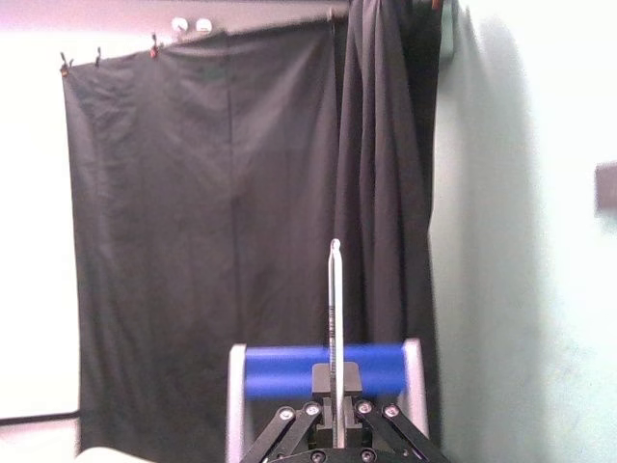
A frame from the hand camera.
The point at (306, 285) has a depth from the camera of 124.0 cm.
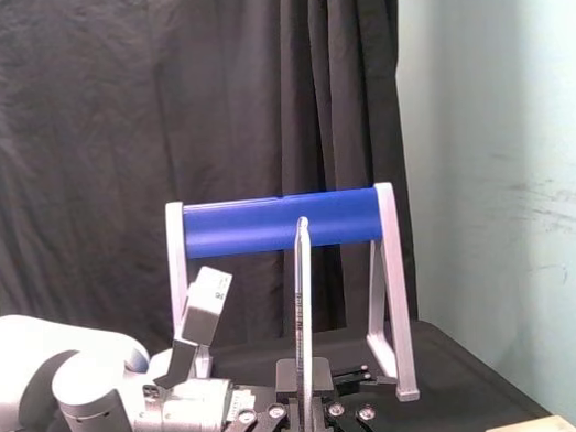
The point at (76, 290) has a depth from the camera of 135.7 cm.
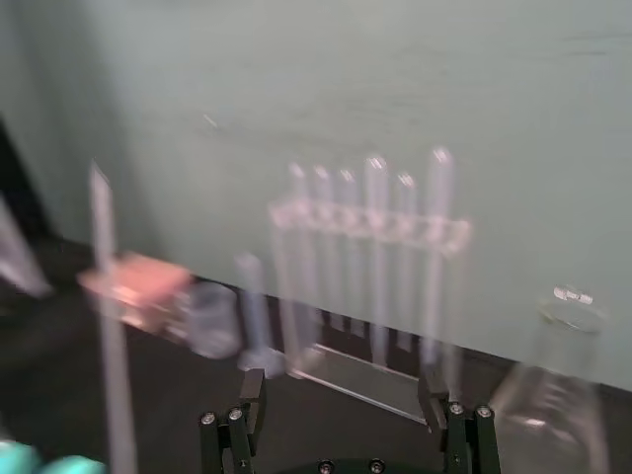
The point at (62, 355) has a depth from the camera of 47.3 cm.
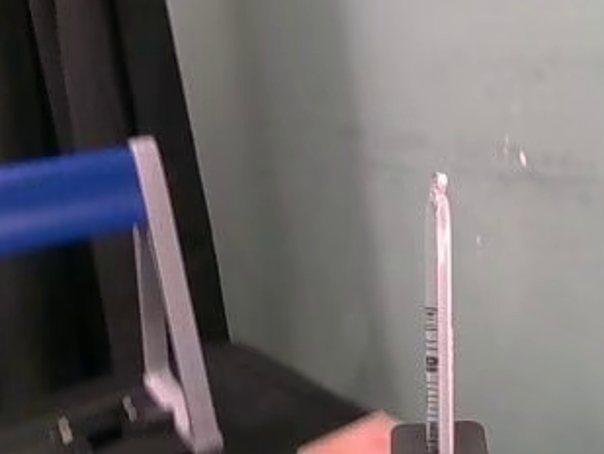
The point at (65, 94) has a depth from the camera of 107.5 cm.
